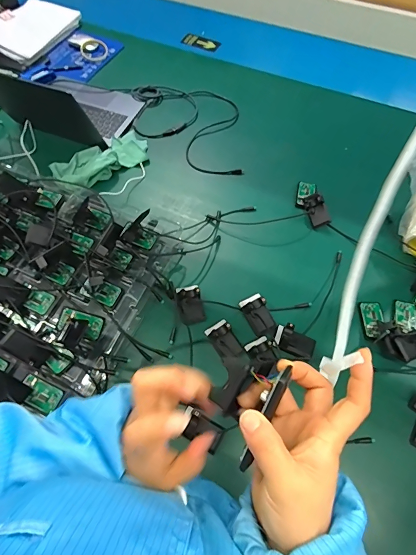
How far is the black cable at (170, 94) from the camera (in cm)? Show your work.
Edge pixels: (130, 90), (243, 174)
Real size ≈ 40.6 cm
Size in pixels = √((243 − 130)² + (174 − 90)²) = 141 px
Focal length ≈ 340 px
Distance = focal length × real size / size in pixels = 340 × 40.6 / 141 = 97.9 cm
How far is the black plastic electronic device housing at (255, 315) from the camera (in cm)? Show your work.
Edge pixels: (250, 296), (270, 338)
Real size ≈ 9.5 cm
Size in pixels = √((270 − 250)² + (338 − 296)²) = 47 px
Distance = focal length × real size / size in pixels = 340 × 9.5 / 47 = 68.7 cm
